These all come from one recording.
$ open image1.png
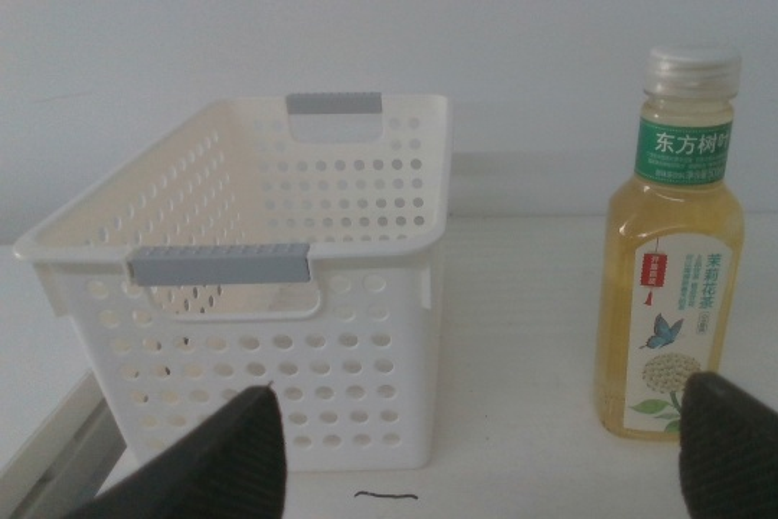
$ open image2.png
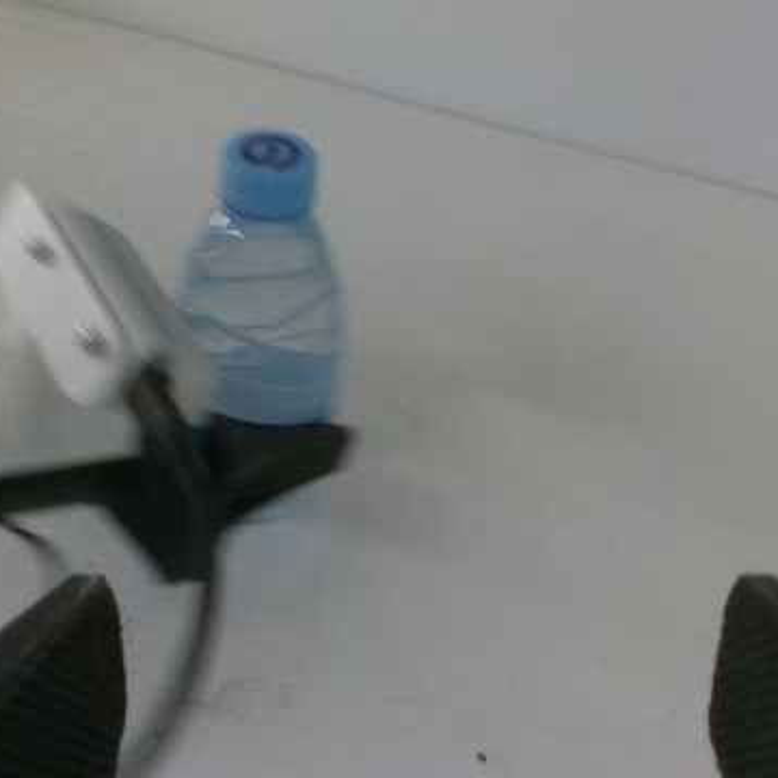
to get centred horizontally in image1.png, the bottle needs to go left.
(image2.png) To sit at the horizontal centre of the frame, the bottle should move right.
